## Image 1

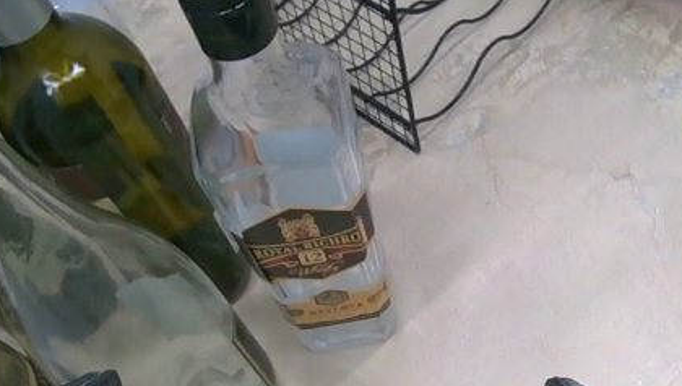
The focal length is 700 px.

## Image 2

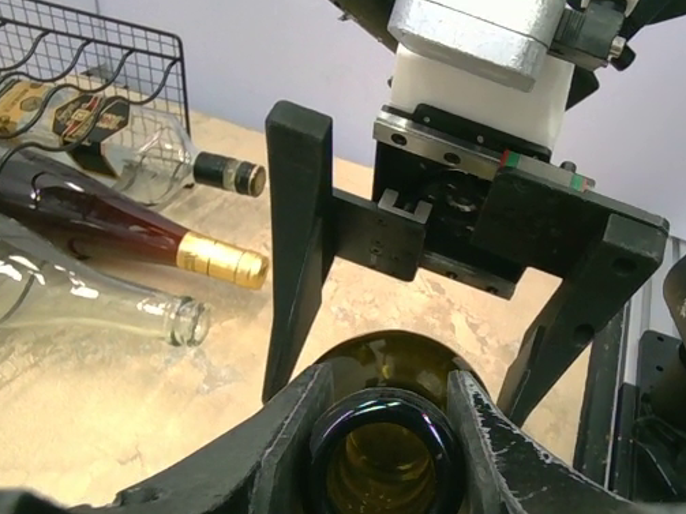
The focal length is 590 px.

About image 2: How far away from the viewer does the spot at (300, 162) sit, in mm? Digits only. 209
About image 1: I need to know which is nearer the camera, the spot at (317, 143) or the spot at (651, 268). spot at (317, 143)
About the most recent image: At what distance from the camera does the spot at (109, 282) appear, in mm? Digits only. 395
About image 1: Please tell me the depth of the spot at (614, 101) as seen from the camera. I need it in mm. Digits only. 503
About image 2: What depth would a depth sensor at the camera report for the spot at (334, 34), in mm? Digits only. 693
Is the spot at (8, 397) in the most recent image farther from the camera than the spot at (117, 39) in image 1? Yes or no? Yes.
